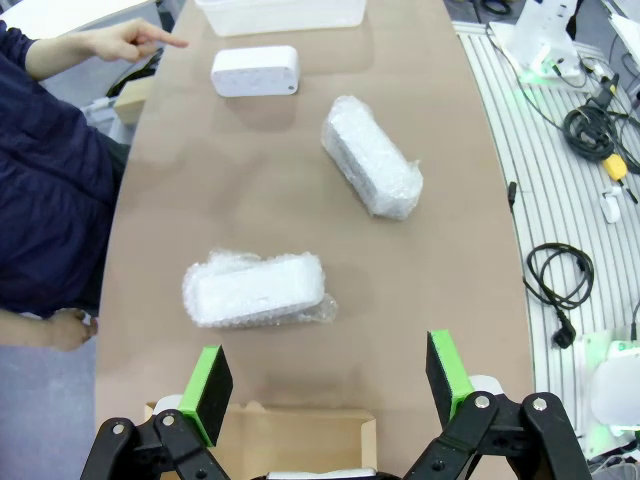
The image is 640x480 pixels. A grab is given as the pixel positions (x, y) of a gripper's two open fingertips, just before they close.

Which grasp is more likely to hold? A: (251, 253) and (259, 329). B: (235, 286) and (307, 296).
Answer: A

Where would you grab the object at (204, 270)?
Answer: [[255, 331], [256, 254]]

